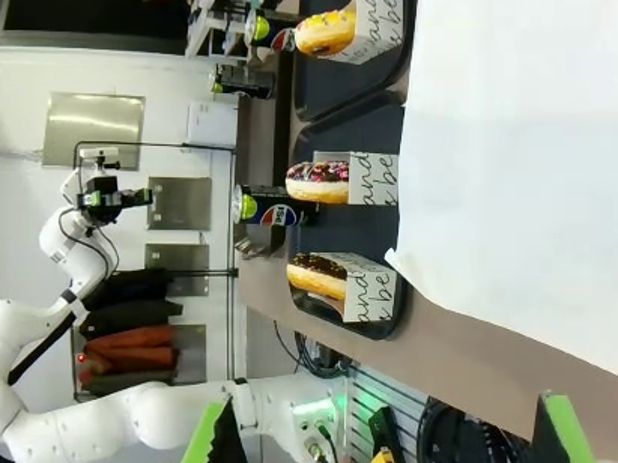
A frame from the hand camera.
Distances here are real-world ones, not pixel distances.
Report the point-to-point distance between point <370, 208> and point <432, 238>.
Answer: Approximately 18.1 centimetres.
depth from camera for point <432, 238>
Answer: Approximately 43.0 centimetres.
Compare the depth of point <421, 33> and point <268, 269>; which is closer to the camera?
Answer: Point <421, 33>.
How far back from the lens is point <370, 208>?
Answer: Approximately 60.6 centimetres.
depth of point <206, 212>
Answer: Approximately 376.1 centimetres.
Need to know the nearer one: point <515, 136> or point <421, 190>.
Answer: Point <515, 136>.
